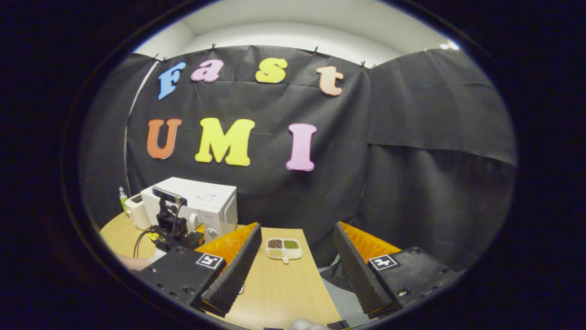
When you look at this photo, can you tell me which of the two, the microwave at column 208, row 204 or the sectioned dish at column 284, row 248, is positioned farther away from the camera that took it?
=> the sectioned dish
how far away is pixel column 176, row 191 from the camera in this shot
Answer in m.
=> 0.476 meters
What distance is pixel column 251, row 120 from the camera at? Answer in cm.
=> 78.2 centimeters
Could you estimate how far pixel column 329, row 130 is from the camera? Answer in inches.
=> 32.8 inches
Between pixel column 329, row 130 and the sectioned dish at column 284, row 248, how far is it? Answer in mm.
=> 756 millimeters
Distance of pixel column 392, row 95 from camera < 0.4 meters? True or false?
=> false
